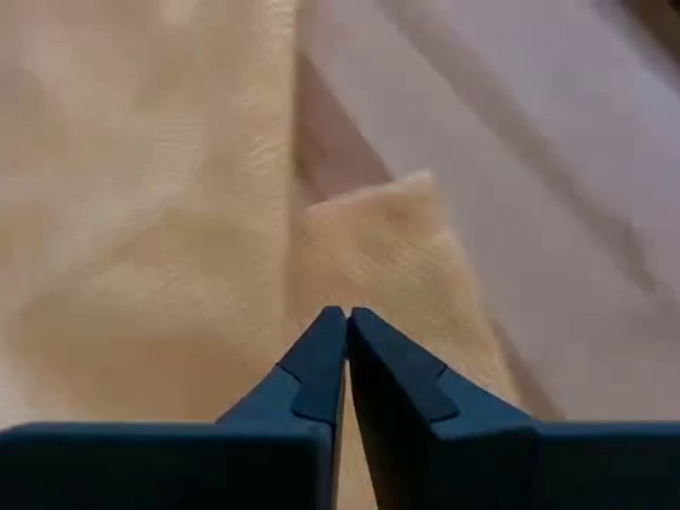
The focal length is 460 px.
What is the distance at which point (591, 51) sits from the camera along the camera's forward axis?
0.15 metres

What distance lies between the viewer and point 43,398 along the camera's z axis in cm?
16.2

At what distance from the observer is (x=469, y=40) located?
0.16 metres

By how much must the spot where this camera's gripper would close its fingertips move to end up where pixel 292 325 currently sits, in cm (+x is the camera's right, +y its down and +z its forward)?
(-2.0, 0.4, 4.2)

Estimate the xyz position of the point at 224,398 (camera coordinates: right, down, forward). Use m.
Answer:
(-0.039, 0.048, 0.152)

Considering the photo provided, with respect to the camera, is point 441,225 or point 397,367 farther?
point 441,225

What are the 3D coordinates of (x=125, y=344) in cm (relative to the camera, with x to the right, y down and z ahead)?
(-7.7, 3.2, 16.0)

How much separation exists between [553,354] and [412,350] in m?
0.08

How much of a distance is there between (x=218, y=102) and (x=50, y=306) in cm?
9.9

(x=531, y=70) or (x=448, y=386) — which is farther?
(x=531, y=70)

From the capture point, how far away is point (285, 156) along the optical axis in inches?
6.36

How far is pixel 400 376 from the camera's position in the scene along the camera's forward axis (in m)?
0.07

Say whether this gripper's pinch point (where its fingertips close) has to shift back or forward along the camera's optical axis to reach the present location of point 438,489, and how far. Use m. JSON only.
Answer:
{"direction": "back", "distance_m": 0.056}

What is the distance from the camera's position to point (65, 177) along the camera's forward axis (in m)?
0.17

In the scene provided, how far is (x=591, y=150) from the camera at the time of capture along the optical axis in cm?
14.8

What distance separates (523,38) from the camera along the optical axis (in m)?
0.16

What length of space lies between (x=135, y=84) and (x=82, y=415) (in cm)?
12.6

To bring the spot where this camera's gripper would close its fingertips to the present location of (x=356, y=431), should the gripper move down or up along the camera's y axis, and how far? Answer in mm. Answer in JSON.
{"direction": "down", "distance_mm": 36}

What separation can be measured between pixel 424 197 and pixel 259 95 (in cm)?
7.0

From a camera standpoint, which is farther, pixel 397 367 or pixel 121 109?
pixel 121 109

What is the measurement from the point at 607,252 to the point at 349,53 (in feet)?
0.35

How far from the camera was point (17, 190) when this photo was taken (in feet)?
0.57

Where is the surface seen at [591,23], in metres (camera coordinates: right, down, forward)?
(0.082, -0.075, 0.153)

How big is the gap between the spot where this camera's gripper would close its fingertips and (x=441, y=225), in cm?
5.6

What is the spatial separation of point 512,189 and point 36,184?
177 mm
